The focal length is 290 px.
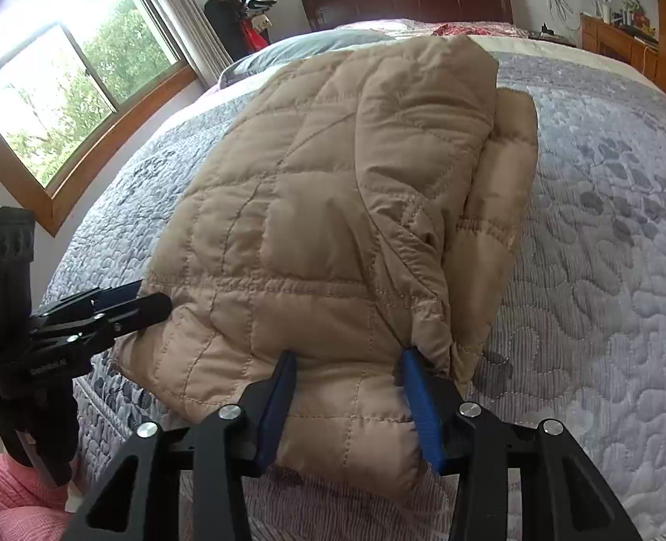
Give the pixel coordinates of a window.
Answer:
[62, 101]

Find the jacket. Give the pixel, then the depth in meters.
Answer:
(330, 206), 0.122 meters

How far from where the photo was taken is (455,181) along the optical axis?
0.118 metres

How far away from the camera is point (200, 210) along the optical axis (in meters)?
0.160

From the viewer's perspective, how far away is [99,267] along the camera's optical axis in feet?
1.254

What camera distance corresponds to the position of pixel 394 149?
0.123 meters

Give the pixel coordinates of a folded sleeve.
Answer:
(506,181)

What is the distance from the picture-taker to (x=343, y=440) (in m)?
0.097

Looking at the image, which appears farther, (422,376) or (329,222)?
(329,222)

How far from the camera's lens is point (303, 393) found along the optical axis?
11.3 centimetres

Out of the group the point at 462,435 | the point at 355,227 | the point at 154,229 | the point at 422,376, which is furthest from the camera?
the point at 154,229

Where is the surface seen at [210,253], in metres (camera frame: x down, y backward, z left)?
(-0.009, -0.145, 0.065)

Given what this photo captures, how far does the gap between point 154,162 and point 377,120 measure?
64.9 cm

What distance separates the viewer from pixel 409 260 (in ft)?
0.356

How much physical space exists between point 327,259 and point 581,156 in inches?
10.42

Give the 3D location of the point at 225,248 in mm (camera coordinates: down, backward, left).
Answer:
(-12, -141, 55)

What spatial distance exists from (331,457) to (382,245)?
0.282ft

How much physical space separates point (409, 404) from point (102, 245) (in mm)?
595

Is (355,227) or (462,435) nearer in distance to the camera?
(462,435)

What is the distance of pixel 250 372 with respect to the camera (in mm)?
124
